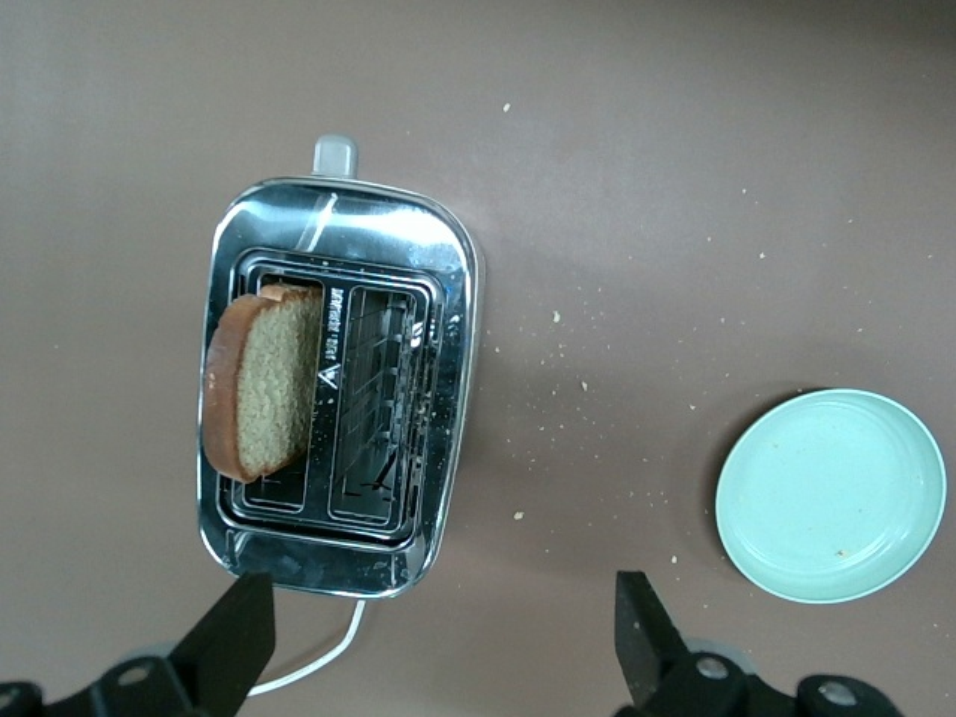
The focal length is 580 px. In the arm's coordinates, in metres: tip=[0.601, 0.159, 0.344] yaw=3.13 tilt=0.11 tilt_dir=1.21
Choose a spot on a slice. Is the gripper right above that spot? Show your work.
Slice: pixel (266, 381)
Going straight down, the gripper lands at: (486, 358)
Offset right in the image: about -0.110 m
Offset up in the image: about 0.027 m (measured in the arm's xy plane; from this camera angle, the point appears below the landing spot)
Image right, in the arm's axes = (cos(yaw), sin(yaw)) = (cos(3.13), sin(3.13)) = (-1.000, 0.012)
Image up, in the arm's axes = (-sin(yaw), cos(yaw)) = (-0.012, -1.000)
Move = offset right * image right + offset up * image up = -0.110 * (-1.000, 0.012) + 0.027 * (-0.012, -1.000) = (0.110, -0.028) m
Target = tip + move = (0.601, 0.159) + (0.110, -0.028) = (0.711, 0.131) m
Length of the move = sqrt(0.110^2 + (-0.028)^2) = 0.114 m
Lined up (within 0.02 m)? 0.114 >= 0.02, so no
